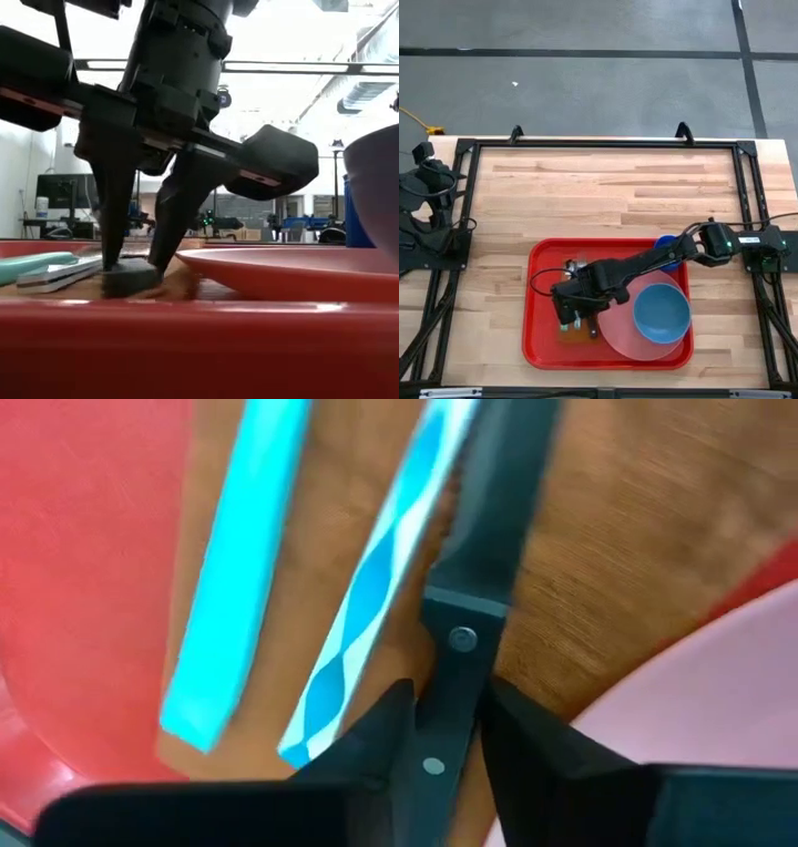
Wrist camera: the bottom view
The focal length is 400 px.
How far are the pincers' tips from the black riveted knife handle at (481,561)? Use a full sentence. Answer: The straight-line distance between the gripper tips and the black riveted knife handle at (481,561) is 4.0 centimeters.
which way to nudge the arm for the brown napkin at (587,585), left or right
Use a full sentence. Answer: In the photo, the brown napkin at (587,585) is found to the right of the gripper.
